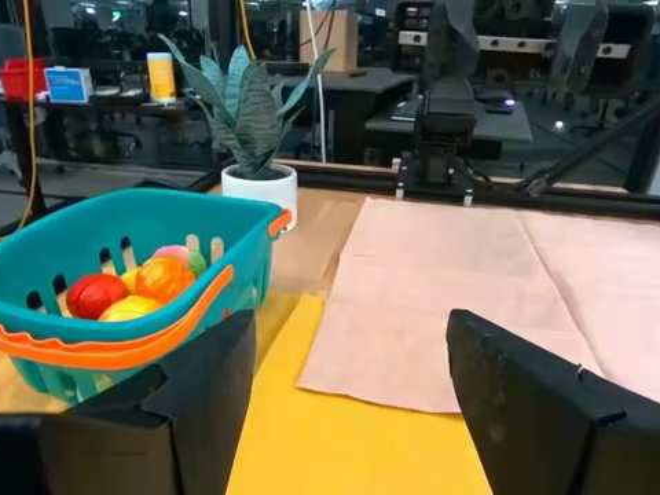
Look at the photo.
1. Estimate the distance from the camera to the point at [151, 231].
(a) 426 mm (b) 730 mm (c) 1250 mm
a
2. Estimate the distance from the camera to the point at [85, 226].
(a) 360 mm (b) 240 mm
a
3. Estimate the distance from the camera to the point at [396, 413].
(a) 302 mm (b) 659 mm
a
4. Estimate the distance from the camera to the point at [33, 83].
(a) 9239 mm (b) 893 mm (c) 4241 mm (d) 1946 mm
d
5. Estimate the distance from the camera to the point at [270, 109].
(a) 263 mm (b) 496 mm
b
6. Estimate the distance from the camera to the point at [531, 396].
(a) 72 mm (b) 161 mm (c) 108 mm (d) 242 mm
a
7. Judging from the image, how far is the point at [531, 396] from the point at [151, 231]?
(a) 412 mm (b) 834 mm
a
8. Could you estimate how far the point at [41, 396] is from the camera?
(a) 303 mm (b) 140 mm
a
